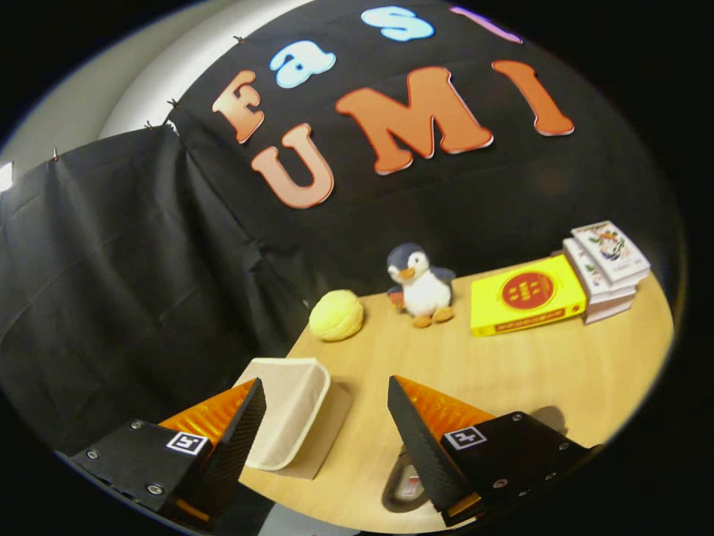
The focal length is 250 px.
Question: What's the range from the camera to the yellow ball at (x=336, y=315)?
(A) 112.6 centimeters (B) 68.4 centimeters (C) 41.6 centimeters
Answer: (B) 68.4 centimeters

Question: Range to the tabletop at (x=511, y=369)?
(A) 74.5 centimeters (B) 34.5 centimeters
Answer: (B) 34.5 centimeters

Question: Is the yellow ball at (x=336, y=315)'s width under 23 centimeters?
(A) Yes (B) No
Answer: (A) Yes

